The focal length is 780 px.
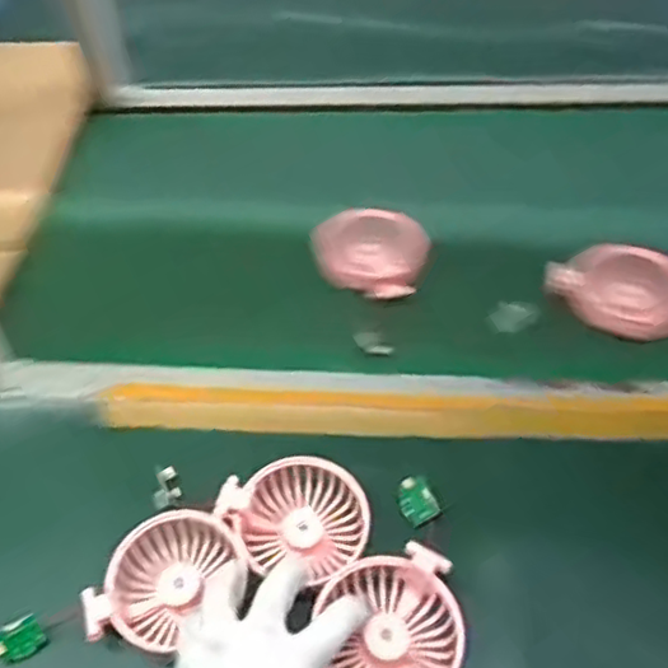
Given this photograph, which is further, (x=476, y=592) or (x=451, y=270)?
(x=451, y=270)

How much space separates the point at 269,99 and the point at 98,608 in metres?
0.651

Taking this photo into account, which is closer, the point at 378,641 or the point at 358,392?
the point at 378,641

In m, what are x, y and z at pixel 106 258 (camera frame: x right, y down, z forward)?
(-0.228, -0.075, 0.758)

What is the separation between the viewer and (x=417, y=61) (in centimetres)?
152.5

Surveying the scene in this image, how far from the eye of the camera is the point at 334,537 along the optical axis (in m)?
0.546

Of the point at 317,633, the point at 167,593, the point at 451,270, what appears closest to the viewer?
the point at 317,633

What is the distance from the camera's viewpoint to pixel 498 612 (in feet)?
1.739

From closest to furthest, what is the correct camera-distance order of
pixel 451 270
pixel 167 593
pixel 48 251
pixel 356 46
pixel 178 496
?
pixel 167 593, pixel 178 496, pixel 48 251, pixel 451 270, pixel 356 46

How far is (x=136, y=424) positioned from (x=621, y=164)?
0.860m

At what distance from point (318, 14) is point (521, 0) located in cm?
41.7

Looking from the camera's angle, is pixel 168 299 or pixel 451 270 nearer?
pixel 168 299

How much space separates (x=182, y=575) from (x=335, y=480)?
4.80 inches

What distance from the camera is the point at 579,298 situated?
26.42 inches

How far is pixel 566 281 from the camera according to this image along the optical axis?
2.204 ft

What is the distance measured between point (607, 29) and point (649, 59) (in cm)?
7.8

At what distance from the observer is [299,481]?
0.560m

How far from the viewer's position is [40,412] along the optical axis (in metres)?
0.610

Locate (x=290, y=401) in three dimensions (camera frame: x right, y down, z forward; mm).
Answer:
(-35, 53, 618)

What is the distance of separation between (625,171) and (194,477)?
2.832ft

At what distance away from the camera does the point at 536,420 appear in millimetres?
599

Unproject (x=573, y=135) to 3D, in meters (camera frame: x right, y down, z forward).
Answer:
(0.346, -0.289, 1.138)

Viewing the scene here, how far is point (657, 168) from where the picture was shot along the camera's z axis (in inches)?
47.42
